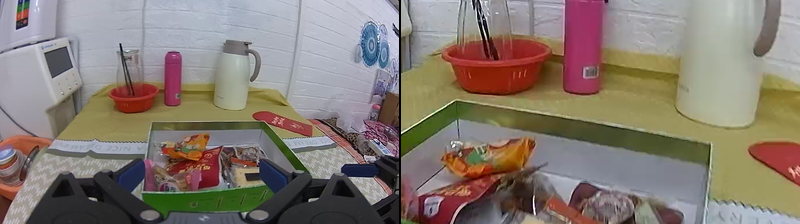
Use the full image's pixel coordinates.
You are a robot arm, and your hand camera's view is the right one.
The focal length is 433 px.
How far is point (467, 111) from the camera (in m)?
0.476
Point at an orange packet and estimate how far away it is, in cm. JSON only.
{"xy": [488, 156], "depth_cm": 40.4}
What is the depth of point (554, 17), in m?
0.773
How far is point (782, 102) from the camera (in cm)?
64.0
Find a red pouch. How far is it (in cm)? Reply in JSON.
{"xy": [451, 199], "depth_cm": 31.6}
